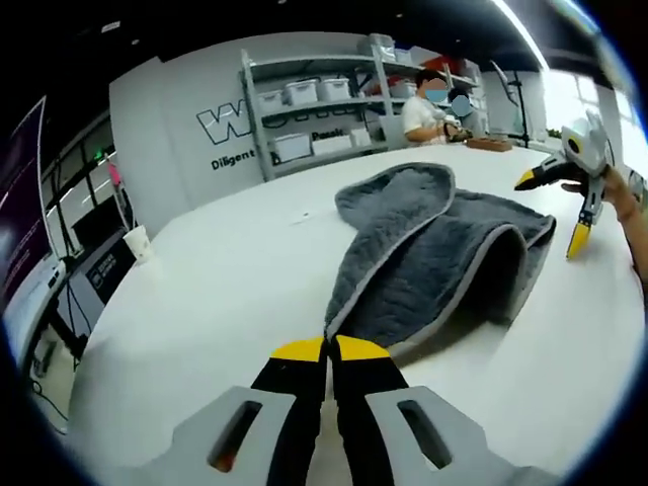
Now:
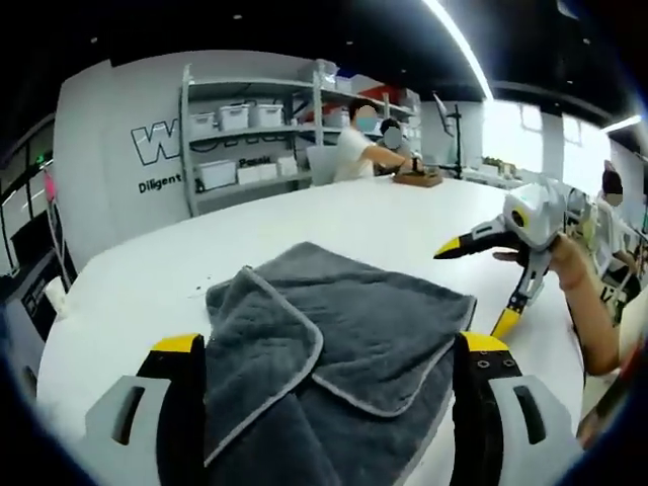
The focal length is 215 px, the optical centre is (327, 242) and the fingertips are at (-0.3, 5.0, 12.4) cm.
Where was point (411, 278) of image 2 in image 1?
[503, 199]
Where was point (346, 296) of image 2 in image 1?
[455, 206]
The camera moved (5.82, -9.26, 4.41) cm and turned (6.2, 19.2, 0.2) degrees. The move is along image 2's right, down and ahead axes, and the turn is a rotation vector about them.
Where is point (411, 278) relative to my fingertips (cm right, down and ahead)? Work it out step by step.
Same point in image 1: (503, 199)
Lens distortion: too large to triangulate
Depth by eye ≈ 31.1 cm
Right of the camera ≈ 12.9 cm
Down from the camera ≈ 5.7 cm
From the fingertips = (right, down, depth) − fingertips = (12.9, 5.7, 31.1) − (-0.3, 5.0, 12.4) = (13.2, 0.7, 18.7) cm
Is that point where the fingertips would close? no
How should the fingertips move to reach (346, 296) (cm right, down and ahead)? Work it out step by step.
Same point in image 1: (455, 206)
Lens distortion: too large to triangulate
Depth by eye ≈ 29.1 cm
Right of the camera ≈ 2.6 cm
Down from the camera ≈ 7.5 cm
From the fingertips = (right, down, depth) − fingertips = (2.6, 7.5, 29.1) − (-0.3, 5.0, 12.4) = (2.9, 2.5, 16.7) cm
Is that point where the fingertips would close? no
